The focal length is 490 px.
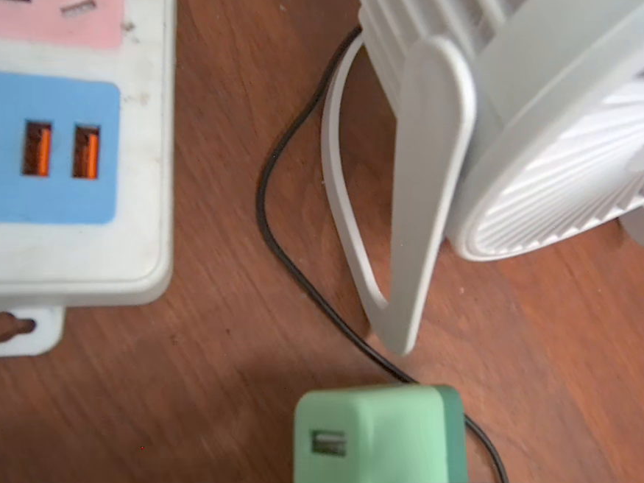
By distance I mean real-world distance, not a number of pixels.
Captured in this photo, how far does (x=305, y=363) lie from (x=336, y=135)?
0.07 meters

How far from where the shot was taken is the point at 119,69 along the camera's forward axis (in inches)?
4.88

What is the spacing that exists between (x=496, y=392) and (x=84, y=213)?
0.14 meters

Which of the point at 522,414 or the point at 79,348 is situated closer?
the point at 79,348

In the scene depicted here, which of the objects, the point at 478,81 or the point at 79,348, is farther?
the point at 79,348

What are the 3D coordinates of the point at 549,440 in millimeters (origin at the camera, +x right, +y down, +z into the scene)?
(82, 67, 174)

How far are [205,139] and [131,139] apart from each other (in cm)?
3.3

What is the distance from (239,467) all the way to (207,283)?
0.05 metres

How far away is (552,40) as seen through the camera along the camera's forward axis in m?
0.07

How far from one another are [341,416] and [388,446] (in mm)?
11

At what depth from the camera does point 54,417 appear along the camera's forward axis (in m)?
0.13

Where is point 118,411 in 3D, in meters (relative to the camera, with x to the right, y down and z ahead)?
(-0.052, 0.041, 0.134)

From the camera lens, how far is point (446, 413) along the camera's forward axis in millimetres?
114

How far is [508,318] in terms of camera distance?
178 mm

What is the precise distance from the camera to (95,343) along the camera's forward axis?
136mm

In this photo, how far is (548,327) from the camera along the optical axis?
183 mm

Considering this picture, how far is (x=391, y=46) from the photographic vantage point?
0.11m

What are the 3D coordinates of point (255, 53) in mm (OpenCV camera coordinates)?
(-21, -58, 163)

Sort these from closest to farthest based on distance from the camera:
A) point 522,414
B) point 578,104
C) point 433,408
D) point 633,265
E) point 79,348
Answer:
point 578,104, point 433,408, point 79,348, point 522,414, point 633,265

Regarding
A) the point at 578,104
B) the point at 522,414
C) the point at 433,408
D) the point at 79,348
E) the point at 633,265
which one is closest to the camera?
the point at 578,104

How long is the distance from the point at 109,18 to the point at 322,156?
69mm

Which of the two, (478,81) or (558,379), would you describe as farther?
(558,379)

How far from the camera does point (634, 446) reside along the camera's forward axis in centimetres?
18.5
